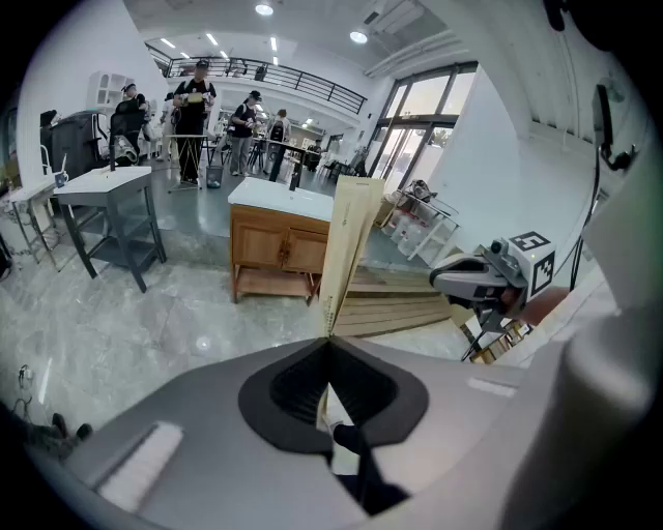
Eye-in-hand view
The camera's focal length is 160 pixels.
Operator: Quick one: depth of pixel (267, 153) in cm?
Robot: 274 centimeters
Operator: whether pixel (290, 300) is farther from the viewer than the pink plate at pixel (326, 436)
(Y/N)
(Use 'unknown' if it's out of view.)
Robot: unknown
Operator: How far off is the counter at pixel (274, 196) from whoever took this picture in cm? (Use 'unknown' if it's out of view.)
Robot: 75 centimeters
